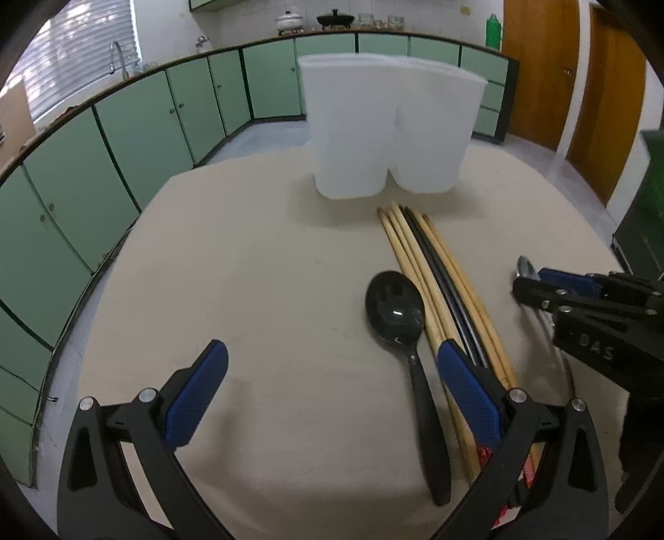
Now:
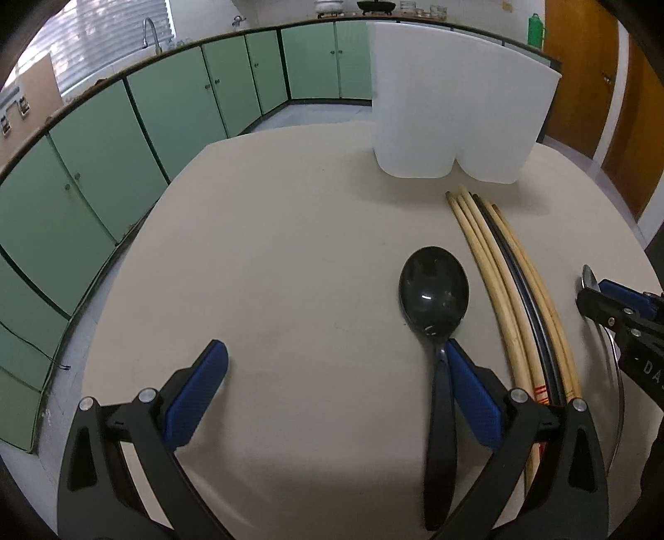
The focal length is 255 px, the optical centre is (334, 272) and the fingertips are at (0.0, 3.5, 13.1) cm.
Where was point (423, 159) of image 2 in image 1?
[355, 180]
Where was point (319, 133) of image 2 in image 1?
[270, 162]
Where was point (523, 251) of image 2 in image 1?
[450, 254]
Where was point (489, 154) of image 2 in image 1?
[420, 167]
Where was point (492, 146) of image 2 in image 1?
[422, 160]
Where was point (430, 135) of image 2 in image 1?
[359, 159]
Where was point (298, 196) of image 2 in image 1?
[249, 225]
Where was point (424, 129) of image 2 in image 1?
[353, 154]
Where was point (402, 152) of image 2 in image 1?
[336, 175]
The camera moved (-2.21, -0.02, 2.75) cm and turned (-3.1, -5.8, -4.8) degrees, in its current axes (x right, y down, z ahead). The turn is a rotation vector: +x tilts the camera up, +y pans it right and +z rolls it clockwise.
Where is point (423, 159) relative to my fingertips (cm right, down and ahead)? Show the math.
Match in image 1: (355, 180)
Lens distortion: too large to triangulate
Depth by eye ≈ 16.8 cm
Right of the camera ≈ 6.6 cm
Down from the camera ≈ -8.4 cm
Offset = (right, down, depth) - fingertips = (6.6, -8.4, 16.8) - (0.0, 3.5, 13.1) = (6.6, -11.9, 3.7) cm
Would closing now pinch that exact spot? no
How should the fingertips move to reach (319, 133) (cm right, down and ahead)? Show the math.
Match in image 1: (270, 162)
Lens distortion: too large to triangulate
Depth by eye ≈ 25.5 cm
Right of the camera ≈ -1.7 cm
Down from the camera ≈ -15.6 cm
Offset = (right, down, depth) - fingertips = (-1.7, -15.6, 25.5) - (0.0, 3.5, 13.1) = (-1.7, -19.1, 12.4) cm
Would closing now pinch that exact spot? no
